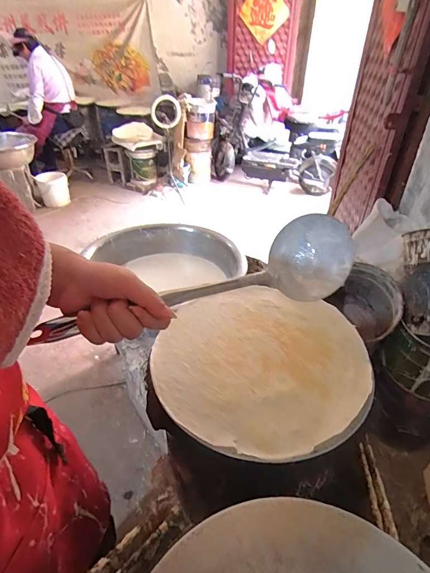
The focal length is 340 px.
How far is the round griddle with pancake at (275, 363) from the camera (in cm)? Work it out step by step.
Edge pixels: (150, 374), (373, 374)
Real size ≈ 39.2 cm
Size in the image = 373 − 150 = 223 px
Depth = focal length × real size / size in the image = 340 × 39.2 / 223 = 59.8 cm
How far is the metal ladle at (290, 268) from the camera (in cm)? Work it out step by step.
Edge pixels: (30, 344), (336, 219)
Real size ≈ 34.1 cm
Size in the image = √((336 − 30)² + (344 − 219)²) = 331 px
Depth = focal length × real size / size in the image = 340 × 34.1 / 331 = 35.0 cm
